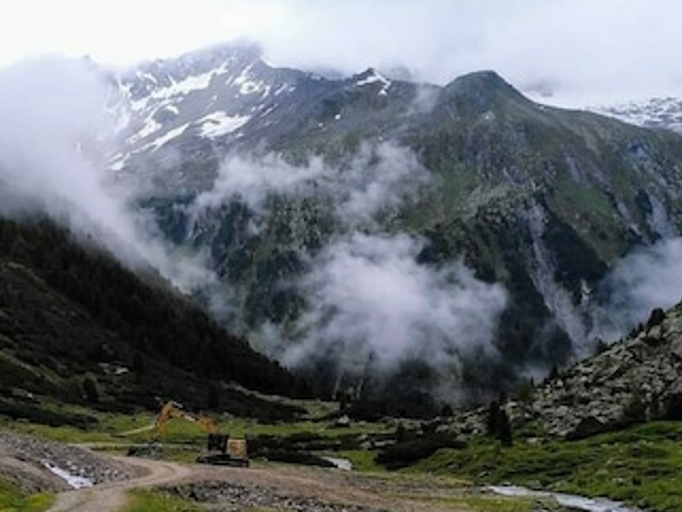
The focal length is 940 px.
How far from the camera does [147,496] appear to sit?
69029 millimetres

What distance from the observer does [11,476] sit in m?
71.5

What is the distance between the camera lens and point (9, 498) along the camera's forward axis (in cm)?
6183

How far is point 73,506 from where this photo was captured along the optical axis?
196 feet

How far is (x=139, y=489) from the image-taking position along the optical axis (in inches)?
2887
